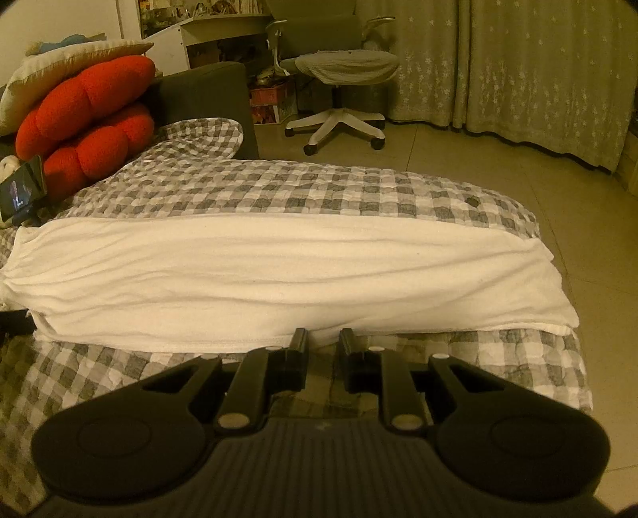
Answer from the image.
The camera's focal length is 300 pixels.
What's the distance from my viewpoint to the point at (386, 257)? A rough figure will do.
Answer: ~0.20 m
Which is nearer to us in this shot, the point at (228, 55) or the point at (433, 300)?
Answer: The point at (433, 300)
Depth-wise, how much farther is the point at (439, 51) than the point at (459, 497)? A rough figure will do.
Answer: ~1.11 m
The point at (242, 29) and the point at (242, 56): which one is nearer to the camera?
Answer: The point at (242, 29)
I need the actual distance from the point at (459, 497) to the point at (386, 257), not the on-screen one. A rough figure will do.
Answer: ~0.17 m
